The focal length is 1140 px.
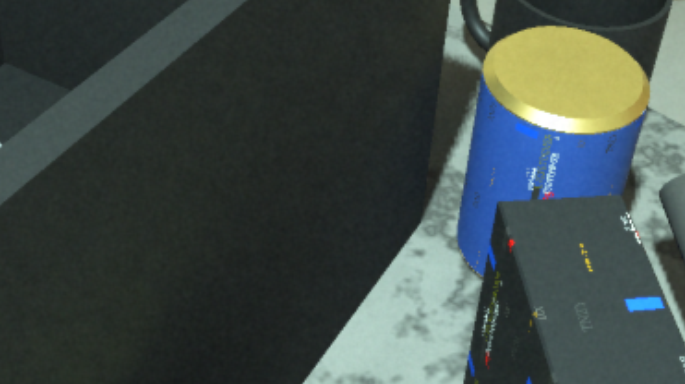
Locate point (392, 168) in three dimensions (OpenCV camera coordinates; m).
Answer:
(0.022, -0.010, 0.493)

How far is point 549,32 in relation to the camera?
504 millimetres

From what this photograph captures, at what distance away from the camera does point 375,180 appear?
0.478 metres

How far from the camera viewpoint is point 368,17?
1.316 ft

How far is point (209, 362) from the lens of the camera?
395 millimetres

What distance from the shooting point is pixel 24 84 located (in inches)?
24.68

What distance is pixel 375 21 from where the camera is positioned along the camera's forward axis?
40.9 cm

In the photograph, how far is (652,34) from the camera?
1.795 ft

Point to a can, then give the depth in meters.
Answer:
(549, 126), 0.461 meters

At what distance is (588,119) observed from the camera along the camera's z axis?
46.0 centimetres
